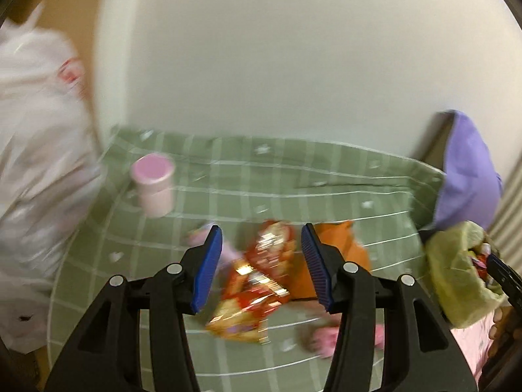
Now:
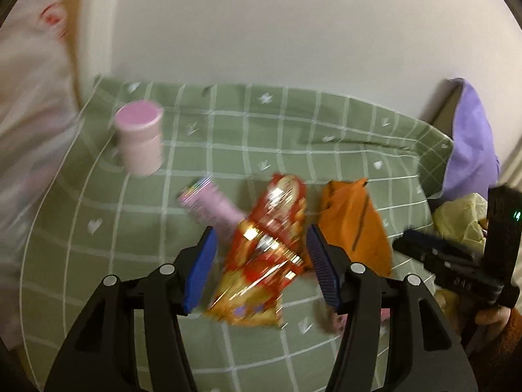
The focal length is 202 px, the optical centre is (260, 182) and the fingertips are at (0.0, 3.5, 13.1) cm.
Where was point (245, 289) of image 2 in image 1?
[238, 312]
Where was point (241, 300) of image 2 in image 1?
[233, 321]
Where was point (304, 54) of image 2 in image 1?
[298, 107]
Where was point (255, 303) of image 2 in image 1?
[246, 324]
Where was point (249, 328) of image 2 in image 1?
[240, 344]
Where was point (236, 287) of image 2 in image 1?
[230, 311]
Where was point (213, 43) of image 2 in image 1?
[216, 100]
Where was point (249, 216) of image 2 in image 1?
[244, 254]
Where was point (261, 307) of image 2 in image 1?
[250, 328]
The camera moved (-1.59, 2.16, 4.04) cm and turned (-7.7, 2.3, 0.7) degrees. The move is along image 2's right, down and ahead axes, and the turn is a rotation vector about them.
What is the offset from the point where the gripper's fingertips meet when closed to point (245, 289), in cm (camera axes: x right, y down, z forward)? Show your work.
In image 1: (238, 312)
Lens distortion: too large to triangulate
Depth ≈ 13.1 cm
Right of the camera ≈ -1.0 cm
Down from the camera ≈ 7.7 cm
From the fingertips = (right, down, depth) − fingertips = (-1.0, 7.7, 13.1) − (0.0, 3.5, 13.1) = (-1.0, 4.2, 0.0) cm
Between the fingers? no
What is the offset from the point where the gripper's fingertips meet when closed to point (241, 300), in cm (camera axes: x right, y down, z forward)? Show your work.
In image 1: (233, 321)
Lens distortion: too large to triangulate
Depth ≈ 12.6 cm
Right of the camera ≈ -1.4 cm
Down from the camera ≈ 8.4 cm
From the fingertips = (right, down, depth) − fingertips = (-1.4, 8.4, 12.6) − (0.0, 3.5, 13.1) = (-1.4, 4.9, -0.5) cm
Between the fingers? no
